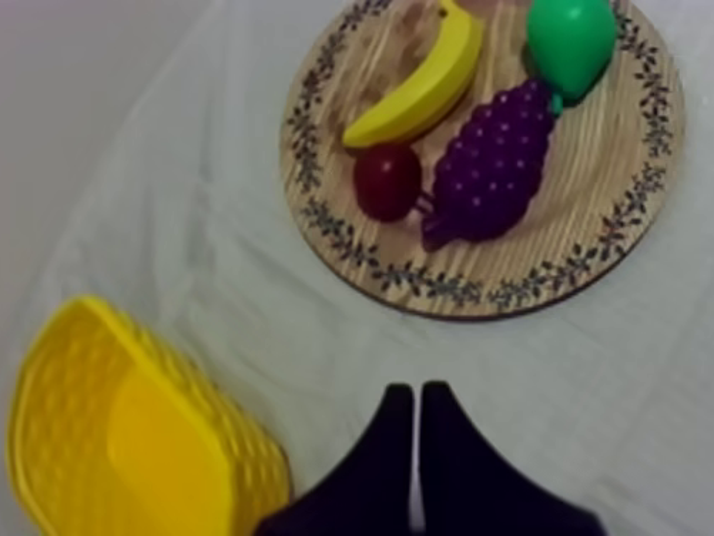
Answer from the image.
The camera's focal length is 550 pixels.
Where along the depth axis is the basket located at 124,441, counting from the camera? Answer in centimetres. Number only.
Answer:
44.5
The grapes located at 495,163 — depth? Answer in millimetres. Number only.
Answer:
373
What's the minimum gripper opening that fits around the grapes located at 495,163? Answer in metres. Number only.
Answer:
0.071
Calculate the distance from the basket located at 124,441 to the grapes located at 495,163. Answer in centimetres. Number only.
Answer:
40.1
